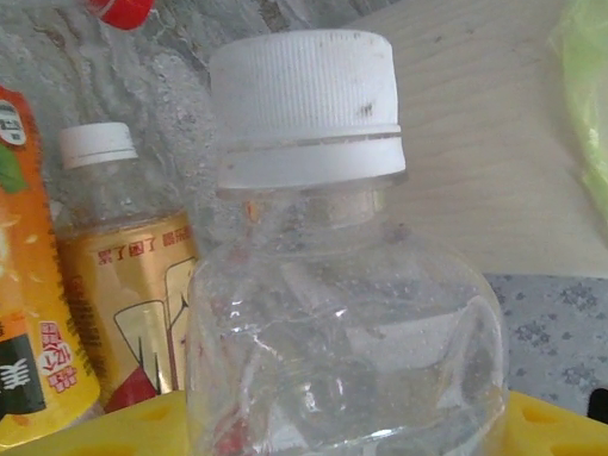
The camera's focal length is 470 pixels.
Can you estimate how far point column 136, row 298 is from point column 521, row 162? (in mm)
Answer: Best guess: 215 mm.
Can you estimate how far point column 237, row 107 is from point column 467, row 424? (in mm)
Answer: Best guess: 59 mm.
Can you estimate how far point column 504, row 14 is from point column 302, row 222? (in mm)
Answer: Best guess: 254 mm.
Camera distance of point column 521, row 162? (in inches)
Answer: Roughly 10 in.
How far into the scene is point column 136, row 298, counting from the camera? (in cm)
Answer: Looks like 20 cm.
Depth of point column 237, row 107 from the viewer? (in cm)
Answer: Somewhere near 7 cm.
